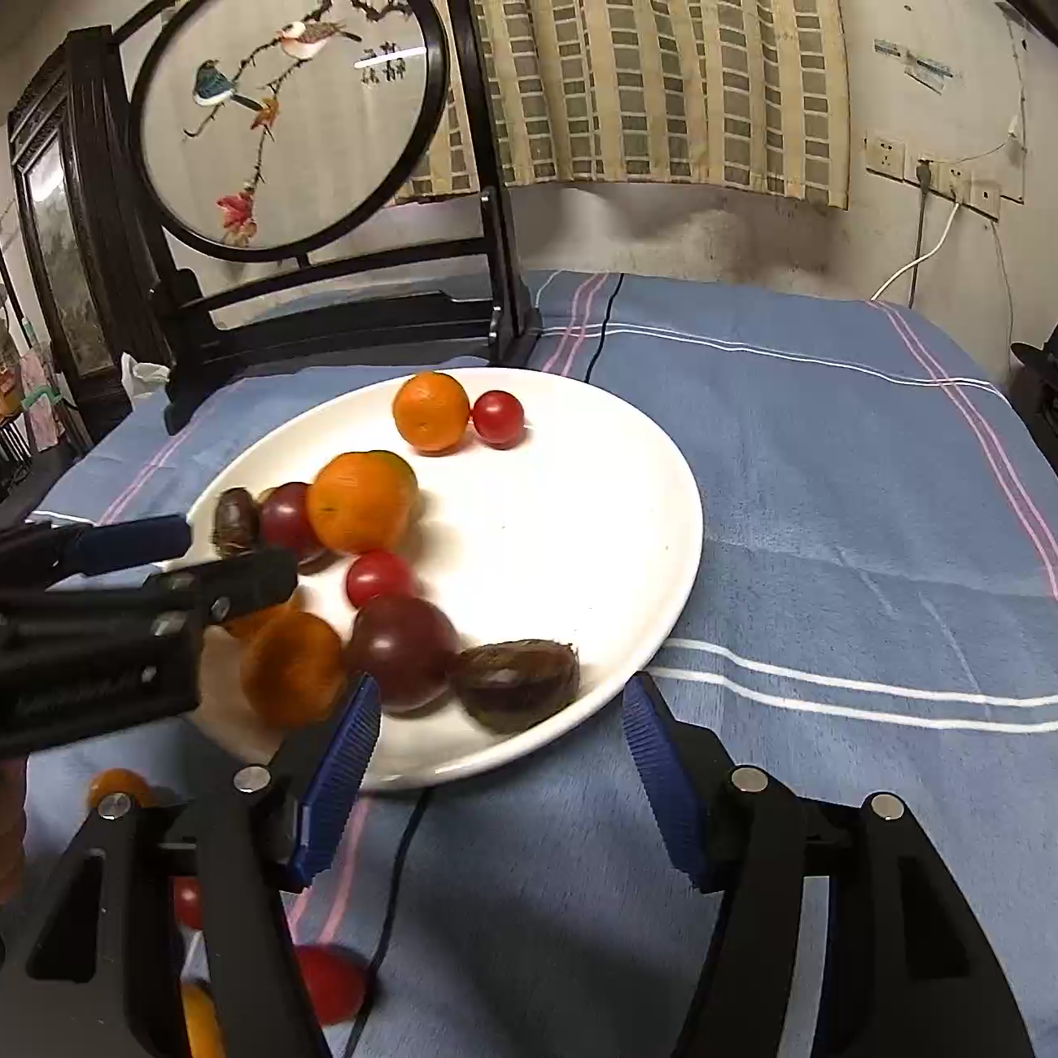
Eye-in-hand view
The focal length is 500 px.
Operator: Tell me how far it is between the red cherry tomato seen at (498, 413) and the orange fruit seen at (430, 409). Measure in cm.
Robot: about 3.7 cm
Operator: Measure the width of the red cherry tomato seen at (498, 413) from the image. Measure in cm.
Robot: about 2.8 cm
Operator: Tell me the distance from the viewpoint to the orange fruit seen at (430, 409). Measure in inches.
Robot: about 10.3 in
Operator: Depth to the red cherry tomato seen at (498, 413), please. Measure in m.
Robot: about 0.267 m
